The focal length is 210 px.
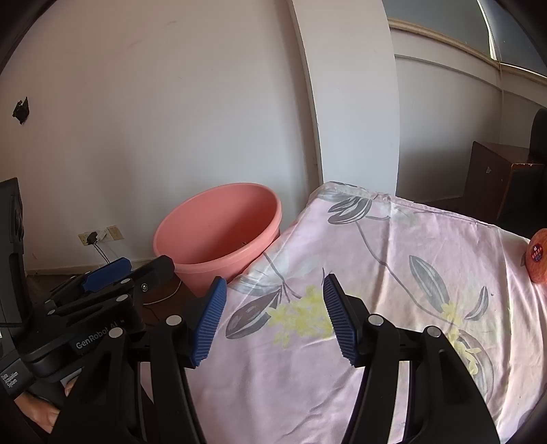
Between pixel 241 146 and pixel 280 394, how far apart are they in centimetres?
69.4

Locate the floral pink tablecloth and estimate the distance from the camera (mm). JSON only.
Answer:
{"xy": [393, 293], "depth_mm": 204}

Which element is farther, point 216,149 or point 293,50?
point 216,149

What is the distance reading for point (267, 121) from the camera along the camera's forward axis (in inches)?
24.83

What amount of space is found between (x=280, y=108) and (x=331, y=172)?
0.265m

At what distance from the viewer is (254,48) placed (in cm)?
47.9

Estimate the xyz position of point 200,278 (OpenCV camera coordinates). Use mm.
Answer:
(-98, 70, 260)

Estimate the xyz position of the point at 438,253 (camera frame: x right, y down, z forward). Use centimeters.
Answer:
(22.6, 3.9, 22.6)

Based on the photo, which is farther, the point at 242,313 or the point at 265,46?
the point at 265,46

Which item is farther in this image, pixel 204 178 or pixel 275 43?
pixel 204 178

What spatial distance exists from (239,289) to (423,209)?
1.007 ft

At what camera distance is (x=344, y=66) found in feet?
1.406

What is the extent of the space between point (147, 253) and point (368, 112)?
3.818 feet

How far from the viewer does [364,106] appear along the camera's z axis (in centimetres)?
49.7

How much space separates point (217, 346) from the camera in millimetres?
190

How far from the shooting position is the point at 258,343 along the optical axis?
190 mm

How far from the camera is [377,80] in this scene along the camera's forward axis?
0.442 metres

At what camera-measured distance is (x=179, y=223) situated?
38.7 cm
